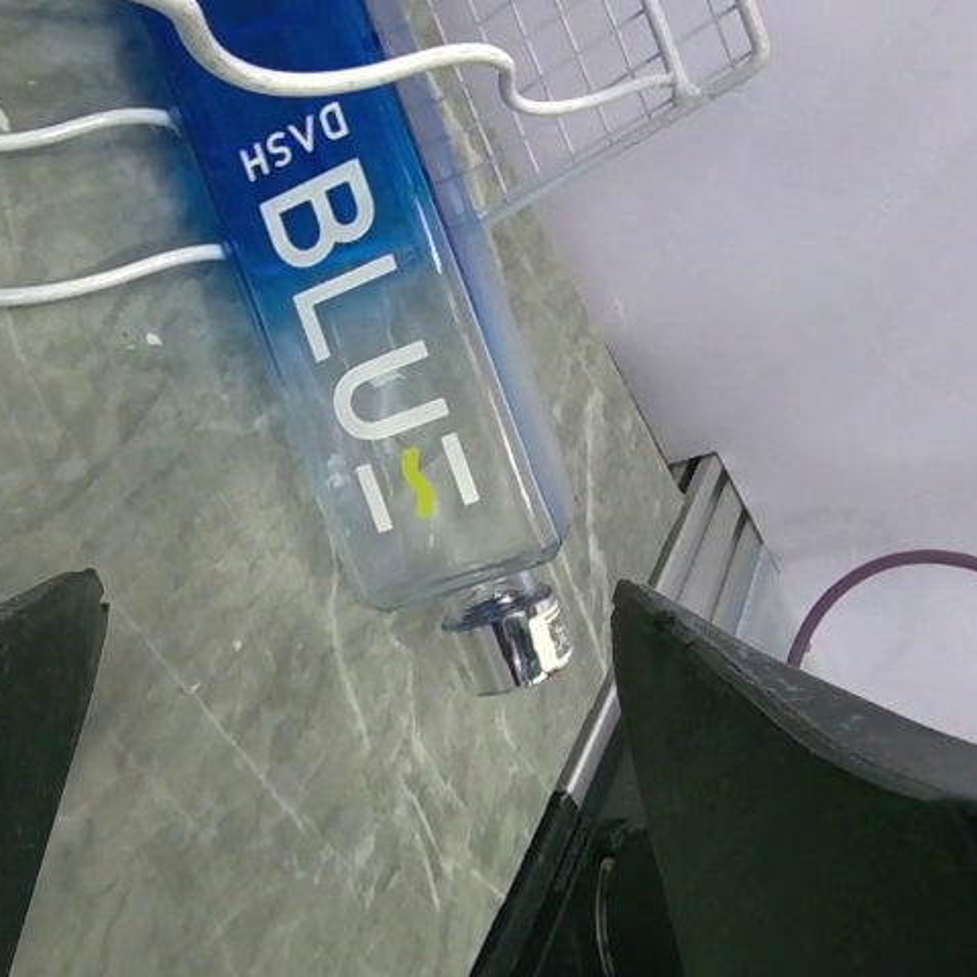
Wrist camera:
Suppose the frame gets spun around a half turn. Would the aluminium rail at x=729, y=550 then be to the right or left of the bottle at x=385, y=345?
left
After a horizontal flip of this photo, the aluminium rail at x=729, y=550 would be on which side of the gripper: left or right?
left
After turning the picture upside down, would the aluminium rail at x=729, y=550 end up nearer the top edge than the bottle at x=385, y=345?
yes
